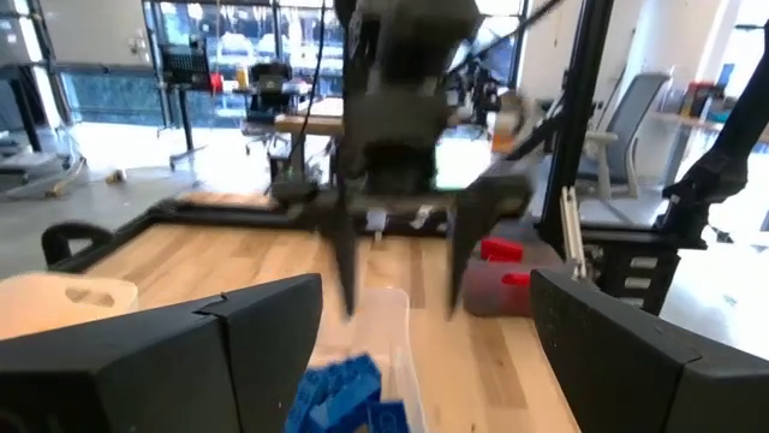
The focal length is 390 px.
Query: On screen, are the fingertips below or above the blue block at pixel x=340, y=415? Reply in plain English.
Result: In the picture, the fingertips are above the blue block at pixel x=340, y=415.
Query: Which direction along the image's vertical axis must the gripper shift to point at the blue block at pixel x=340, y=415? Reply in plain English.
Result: Down.
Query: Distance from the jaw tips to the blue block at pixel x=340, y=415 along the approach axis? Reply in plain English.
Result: 14.3 centimetres.
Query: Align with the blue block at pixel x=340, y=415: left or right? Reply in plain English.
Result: Left, as far as I can tell.
